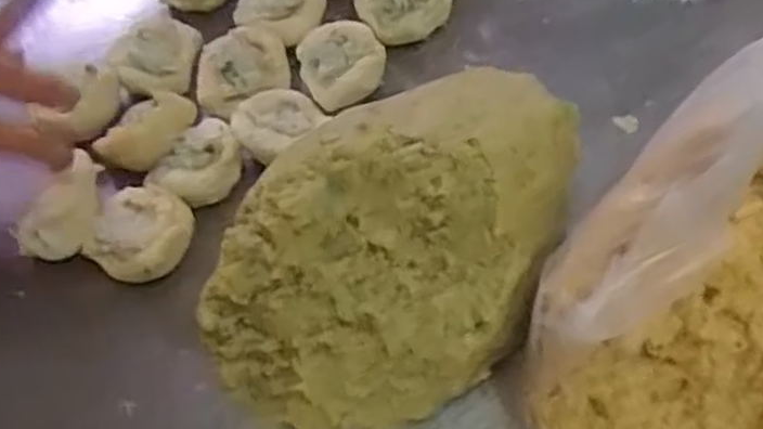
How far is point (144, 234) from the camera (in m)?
0.426
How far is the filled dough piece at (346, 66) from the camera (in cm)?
49.0
